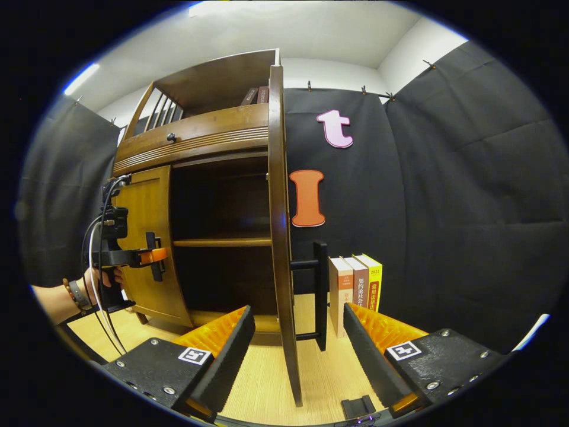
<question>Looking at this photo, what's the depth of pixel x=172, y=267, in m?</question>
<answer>0.434 meters.</answer>
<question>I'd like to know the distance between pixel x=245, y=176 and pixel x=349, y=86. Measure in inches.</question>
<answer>43.0 inches.</answer>
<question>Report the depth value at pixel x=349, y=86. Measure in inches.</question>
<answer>39.8 inches.</answer>
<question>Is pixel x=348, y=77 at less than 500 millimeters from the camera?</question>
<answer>No.</answer>
